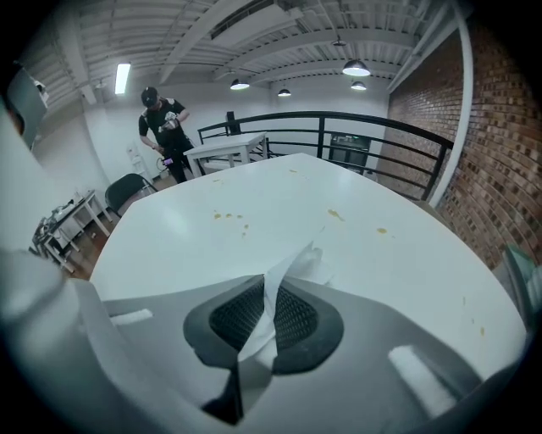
Q1. Need depth of the spot at pixel (283, 253) from the camera. Give it in inches. Just the number.
A1. 5.1

Q2. Could you check which is nearer to the camera, the spot at pixel (354, 107) or the thin white paper tissue seen at (291, 270)?
A2. thin white paper tissue seen at (291, 270)

Q3. Of the two, the spot at pixel (361, 227) and the spot at pixel (223, 99), which is closest to the camera?
A3. spot at pixel (361, 227)

